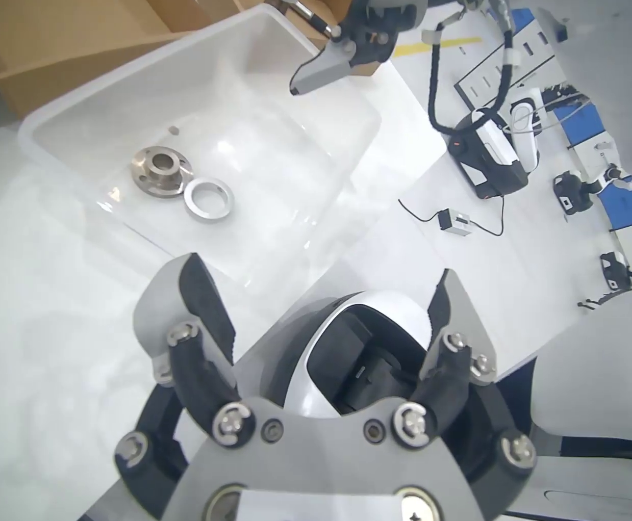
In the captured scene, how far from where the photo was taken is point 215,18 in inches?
12.22

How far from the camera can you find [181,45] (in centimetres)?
22.6

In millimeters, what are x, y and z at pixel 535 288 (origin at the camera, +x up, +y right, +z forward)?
(-241, 1902, 2000)

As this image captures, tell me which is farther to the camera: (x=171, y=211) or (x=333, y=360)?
(x=333, y=360)

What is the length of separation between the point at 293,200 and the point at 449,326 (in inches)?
11.31

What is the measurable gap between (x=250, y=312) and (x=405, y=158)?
1.445 feet

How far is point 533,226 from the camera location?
7.450 feet

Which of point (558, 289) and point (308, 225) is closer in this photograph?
point (308, 225)

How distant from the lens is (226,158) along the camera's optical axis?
0.304 m

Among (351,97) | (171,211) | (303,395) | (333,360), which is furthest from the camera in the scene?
(333,360)

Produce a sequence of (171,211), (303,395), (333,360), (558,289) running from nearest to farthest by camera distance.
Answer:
(171,211) → (303,395) → (333,360) → (558,289)

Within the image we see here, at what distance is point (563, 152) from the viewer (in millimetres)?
3549

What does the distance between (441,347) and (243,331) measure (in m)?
0.225

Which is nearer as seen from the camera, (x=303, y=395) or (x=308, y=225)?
(x=308, y=225)

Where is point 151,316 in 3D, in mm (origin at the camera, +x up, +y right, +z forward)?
(-20, -58, 84)

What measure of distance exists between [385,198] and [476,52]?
3.774 meters

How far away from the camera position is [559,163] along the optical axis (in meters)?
3.294

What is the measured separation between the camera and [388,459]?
5.4 cm

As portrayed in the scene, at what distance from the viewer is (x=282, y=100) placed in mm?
372

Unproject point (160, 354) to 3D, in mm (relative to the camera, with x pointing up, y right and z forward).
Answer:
(-33, -54, 83)

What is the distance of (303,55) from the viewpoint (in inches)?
12.28

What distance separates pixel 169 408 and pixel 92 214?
0.765 feet

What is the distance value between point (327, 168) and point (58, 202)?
325 mm
